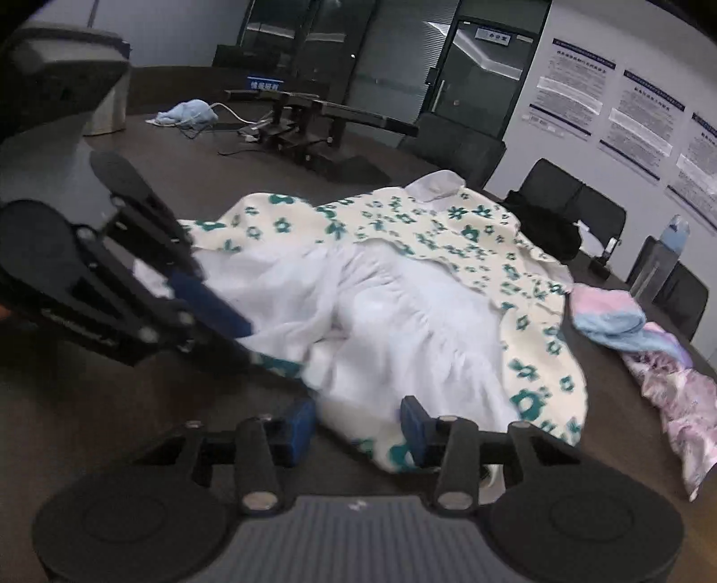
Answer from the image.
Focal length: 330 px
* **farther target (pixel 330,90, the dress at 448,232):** pixel 330,90
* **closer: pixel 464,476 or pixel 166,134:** pixel 464,476
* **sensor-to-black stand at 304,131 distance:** 57 centimeters
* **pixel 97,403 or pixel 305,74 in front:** pixel 97,403
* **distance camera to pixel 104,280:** 9 centimeters
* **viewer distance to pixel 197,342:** 13 centimeters
